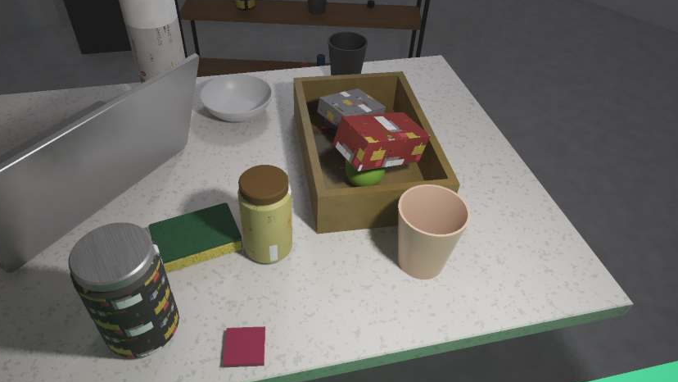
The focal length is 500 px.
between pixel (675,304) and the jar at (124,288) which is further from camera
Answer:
Pixel (675,304).
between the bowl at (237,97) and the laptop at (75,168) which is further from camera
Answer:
The bowl.
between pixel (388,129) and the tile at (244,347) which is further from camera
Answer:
Pixel (388,129).
